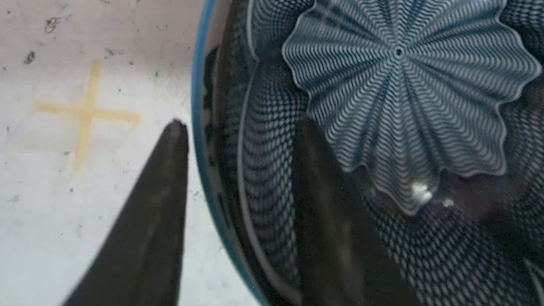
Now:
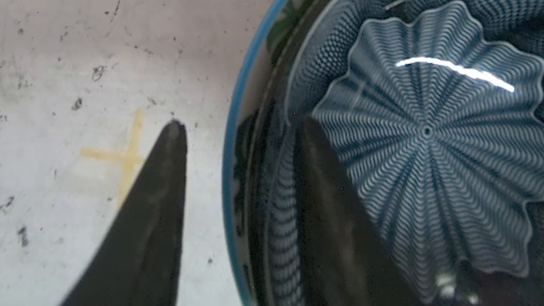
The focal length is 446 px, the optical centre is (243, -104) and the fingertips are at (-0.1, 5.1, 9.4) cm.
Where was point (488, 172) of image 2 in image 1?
[460, 83]
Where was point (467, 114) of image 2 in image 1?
[436, 30]
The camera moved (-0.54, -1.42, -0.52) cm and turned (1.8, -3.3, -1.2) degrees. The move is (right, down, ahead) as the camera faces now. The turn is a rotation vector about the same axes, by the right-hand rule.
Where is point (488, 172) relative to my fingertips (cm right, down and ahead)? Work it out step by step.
In image 1: (460, 83)
Lens distortion: small, but non-square pixels can throw off triangulation
Depth ≈ 13.1 cm
Right of the camera ≈ 7.3 cm
Down from the camera ≈ 7.6 cm
Offset = (right, down, depth) - fingertips = (7.3, 7.6, 13.1) - (-0.1, 5.1, 9.4) = (7.4, 2.5, 3.7) cm
Is that point where the fingertips would close? no
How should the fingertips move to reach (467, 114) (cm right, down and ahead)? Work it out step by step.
In image 1: (436, 30)
Lens distortion: small, but non-square pixels can throw off triangulation
Depth ≈ 13.5 cm
Right of the camera ≈ 6.8 cm
Down from the camera ≈ 6.2 cm
Offset = (right, down, depth) - fingertips = (6.8, 6.2, 13.5) - (-0.1, 5.1, 9.4) = (6.9, 1.1, 4.1) cm
Is that point where the fingertips would close? no
